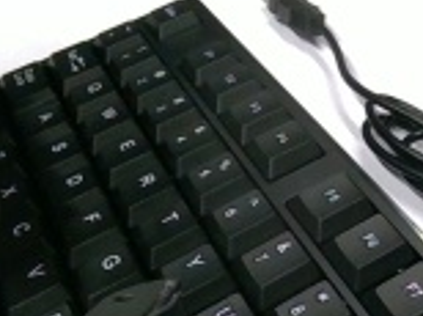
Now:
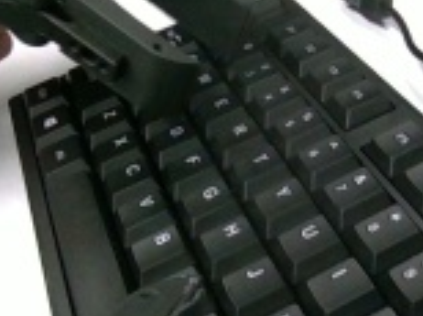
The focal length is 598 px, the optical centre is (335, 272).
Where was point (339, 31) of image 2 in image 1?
[263, 54]
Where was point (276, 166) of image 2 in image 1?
[187, 228]
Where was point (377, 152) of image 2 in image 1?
[303, 211]
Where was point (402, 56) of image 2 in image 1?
[334, 82]
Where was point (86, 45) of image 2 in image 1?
moved
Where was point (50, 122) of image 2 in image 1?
out of view
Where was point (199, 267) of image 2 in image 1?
out of view
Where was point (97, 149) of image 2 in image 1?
out of view
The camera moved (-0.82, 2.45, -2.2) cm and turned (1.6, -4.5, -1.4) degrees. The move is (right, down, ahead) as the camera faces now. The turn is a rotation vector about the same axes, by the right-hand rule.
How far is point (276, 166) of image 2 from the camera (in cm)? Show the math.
Same point in image 1: (187, 228)
Lens distortion: small
With the camera's turn undone = (187, 228) rotated by (-1.6, 4.5, 1.4) degrees = (237, 242)
Disparity in y = 242 − 166 = 76 px
Pixels from centre = 242 − 272 = -30 px
Depth = (focal length × move down − pixels from centre × move ahead) / disparity = (598 × 2.45 − (-30) × (-2.2)) / 76 = (1465.1 − 66) / 76 = 1399.1 / 76 = 18.4 cm
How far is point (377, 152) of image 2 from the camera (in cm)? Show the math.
Same point in image 1: (303, 211)
Lens distortion: small
With the camera's turn undone = (303, 211) rotated by (-1.6, 4.5, 1.4) degrees = (351, 228)
Disparity in y = 228 − 152 = 76 px
Pixels from centre = 228 − 272 = -44 px
Depth = (focal length × move down − pixels from centre × move ahead) / disparity = (598 × 2.45 − (-44) × (-2.2)) / 76 = (1465.1 − 96.8) / 76 = 1368.3 / 76 = 18.0 cm
